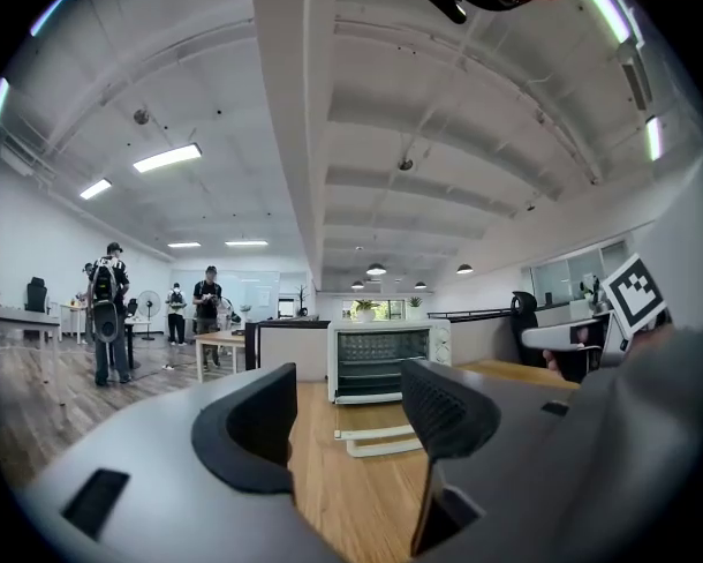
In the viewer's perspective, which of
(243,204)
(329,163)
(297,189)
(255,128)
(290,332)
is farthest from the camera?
(243,204)

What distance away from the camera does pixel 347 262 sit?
19.021 ft

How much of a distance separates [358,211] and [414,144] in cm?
204.7

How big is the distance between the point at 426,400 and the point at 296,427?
0.461m

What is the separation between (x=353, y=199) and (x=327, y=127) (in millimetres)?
1674

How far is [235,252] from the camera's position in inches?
179.87

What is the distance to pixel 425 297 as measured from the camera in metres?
6.187

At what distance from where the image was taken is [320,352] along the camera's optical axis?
2.392ft

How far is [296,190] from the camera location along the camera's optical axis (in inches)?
55.81

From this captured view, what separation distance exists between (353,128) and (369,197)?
161.7 centimetres

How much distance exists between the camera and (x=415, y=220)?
441.4cm

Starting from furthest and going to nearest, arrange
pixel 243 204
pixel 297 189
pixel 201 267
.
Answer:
pixel 201 267
pixel 243 204
pixel 297 189

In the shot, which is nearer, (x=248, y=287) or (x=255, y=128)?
(x=255, y=128)

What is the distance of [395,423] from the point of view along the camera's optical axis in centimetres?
37.3

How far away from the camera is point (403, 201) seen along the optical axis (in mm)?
3652

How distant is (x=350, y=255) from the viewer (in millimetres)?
5767

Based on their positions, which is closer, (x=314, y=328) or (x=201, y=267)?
(x=314, y=328)

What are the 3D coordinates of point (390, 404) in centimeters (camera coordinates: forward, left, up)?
(48.1, -12.3, -39.0)

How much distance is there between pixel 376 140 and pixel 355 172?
78.7 centimetres

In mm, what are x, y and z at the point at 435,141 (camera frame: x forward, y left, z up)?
(2022, -1250, 2081)

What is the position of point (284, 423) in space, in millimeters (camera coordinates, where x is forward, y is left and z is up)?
(68, 33, -70)

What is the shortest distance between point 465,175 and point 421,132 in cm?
159.1

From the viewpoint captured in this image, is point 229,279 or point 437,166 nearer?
point 437,166
